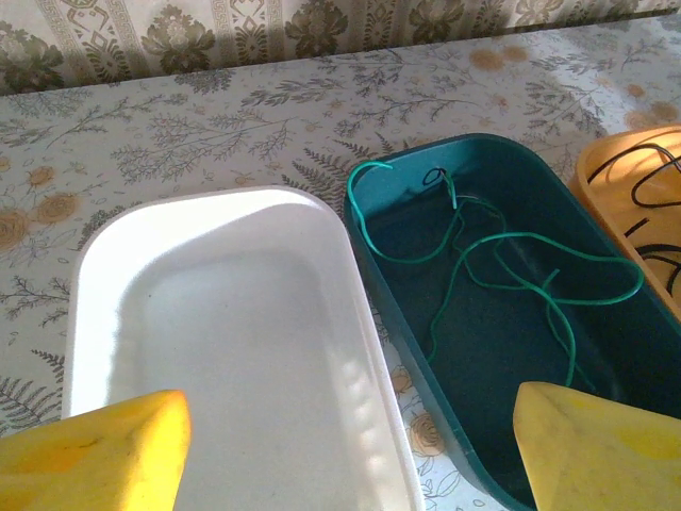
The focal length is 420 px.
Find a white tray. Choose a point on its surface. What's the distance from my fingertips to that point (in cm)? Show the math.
Where the fingertips would meet: pixel (352, 407), depth ≈ 9.4 cm
White tray: pixel (213, 319), depth ≈ 29.4 cm
Ahead = object depth - fingertip depth = 29.4 - 9.4 = 20.0 cm
Right of the fingertips ≈ -9.5 cm
Down from the fingertips ≈ 1.1 cm
Distance = sqrt(ahead^2 + right^2 + down^2) = sqrt(20.0^2 + (-9.5)^2 + 1.1^2) = 22.2 cm
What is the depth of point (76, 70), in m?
0.400
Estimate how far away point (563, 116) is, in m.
0.436
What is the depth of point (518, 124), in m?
0.425
